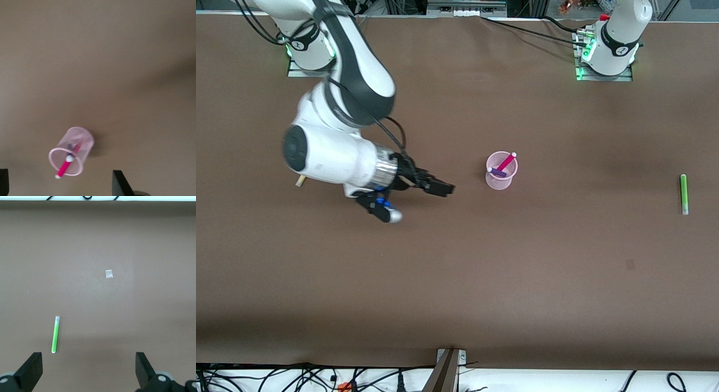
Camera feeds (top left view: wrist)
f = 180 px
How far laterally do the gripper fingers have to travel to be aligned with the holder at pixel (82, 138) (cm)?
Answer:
Right 3.7 cm
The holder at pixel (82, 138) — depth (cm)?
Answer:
Approx. 46.9 cm
